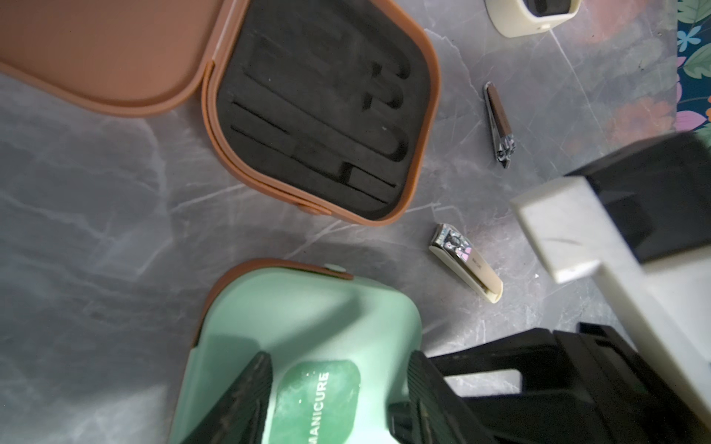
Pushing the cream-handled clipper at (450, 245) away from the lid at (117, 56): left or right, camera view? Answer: right
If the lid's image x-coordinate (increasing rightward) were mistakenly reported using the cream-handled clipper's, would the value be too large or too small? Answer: too large
